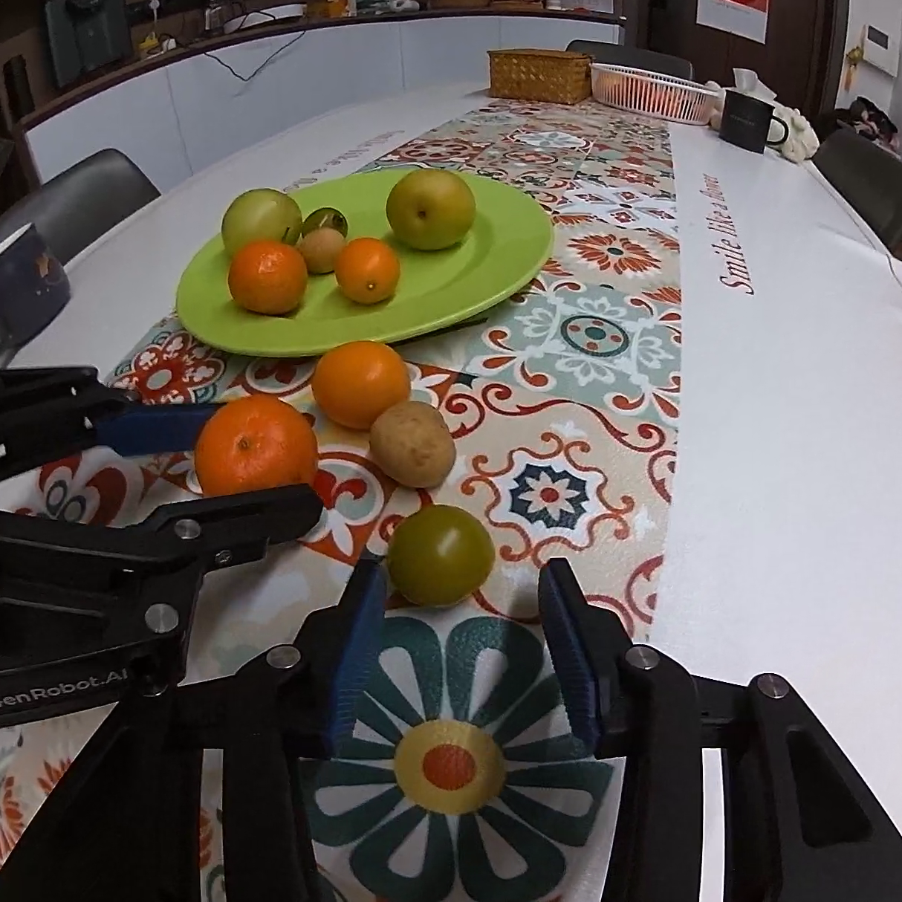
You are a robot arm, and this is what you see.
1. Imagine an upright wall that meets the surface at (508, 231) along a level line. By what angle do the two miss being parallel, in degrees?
Roughly 71 deg
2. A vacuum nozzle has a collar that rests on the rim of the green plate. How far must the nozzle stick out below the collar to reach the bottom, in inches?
Roughly 0.6 inches
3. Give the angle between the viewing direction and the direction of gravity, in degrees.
Roughly 37 deg
